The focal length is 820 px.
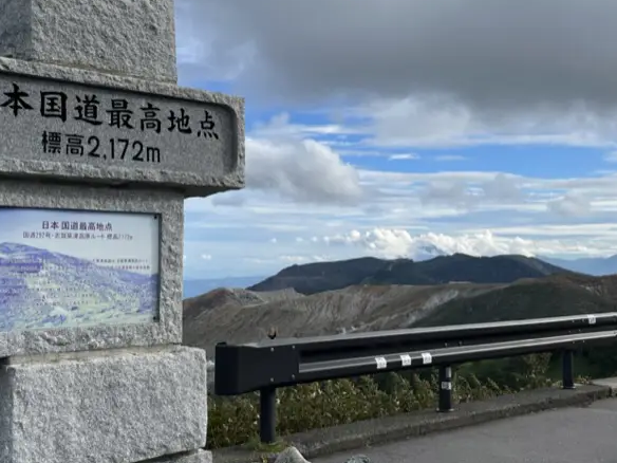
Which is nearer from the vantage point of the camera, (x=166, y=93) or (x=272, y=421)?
(x=166, y=93)

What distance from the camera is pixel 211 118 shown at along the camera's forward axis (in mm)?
5035

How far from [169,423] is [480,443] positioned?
348 cm

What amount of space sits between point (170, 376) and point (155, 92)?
165 centimetres

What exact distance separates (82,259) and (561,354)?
6.65 meters

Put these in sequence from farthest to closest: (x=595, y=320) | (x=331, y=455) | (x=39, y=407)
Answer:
1. (x=595, y=320)
2. (x=331, y=455)
3. (x=39, y=407)

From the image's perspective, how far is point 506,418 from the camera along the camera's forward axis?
8411 millimetres

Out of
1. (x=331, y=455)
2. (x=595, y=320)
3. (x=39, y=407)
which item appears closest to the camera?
(x=39, y=407)

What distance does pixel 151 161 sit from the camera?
188 inches

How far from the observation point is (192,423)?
4.97m

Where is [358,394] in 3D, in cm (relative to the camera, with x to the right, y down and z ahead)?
(55, 176, 896)

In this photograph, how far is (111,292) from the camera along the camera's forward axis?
15.6ft

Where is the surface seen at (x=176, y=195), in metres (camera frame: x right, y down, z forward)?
(-0.79, -0.22, 5.01)

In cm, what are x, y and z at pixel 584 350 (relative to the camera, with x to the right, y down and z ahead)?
(367, 158, 1075)

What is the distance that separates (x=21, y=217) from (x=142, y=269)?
2.48ft

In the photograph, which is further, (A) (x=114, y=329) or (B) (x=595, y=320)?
(B) (x=595, y=320)

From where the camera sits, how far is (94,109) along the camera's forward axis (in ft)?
15.0

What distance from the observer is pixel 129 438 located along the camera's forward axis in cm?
468

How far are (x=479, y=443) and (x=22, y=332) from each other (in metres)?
4.40

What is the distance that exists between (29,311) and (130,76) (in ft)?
4.64

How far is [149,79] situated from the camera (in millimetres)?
4853

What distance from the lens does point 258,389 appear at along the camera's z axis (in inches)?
273

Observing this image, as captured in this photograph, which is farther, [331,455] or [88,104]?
[331,455]
